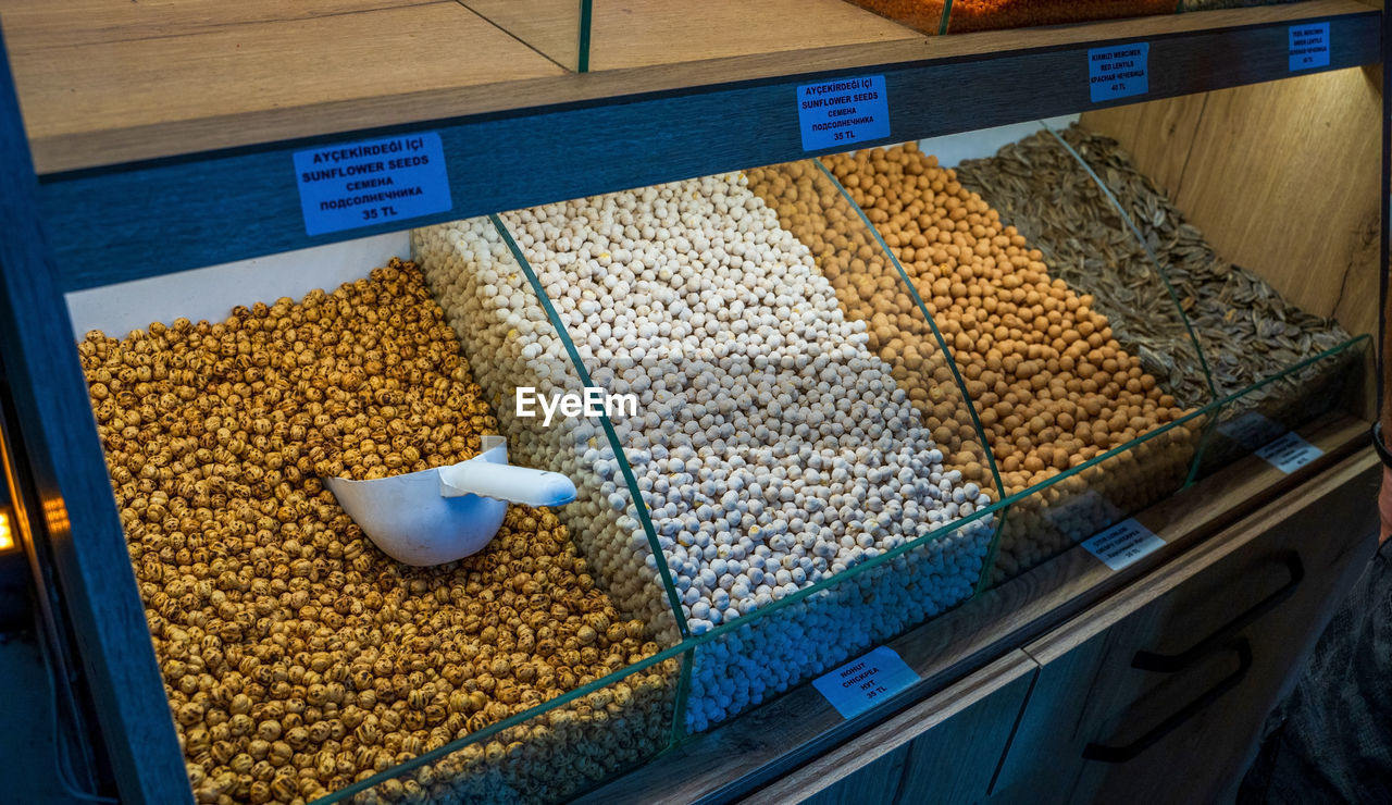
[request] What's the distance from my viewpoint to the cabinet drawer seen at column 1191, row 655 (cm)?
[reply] Maybe 136.8cm.
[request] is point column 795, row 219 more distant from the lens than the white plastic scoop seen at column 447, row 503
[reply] Yes.
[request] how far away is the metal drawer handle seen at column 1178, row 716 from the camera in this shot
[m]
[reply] Close to 1.448m.
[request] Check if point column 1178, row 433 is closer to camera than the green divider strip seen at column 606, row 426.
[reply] No.
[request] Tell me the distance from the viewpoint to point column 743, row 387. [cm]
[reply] It's 123.7cm away.
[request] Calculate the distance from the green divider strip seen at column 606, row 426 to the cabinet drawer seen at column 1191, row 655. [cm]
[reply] That's roughly 69.6cm.
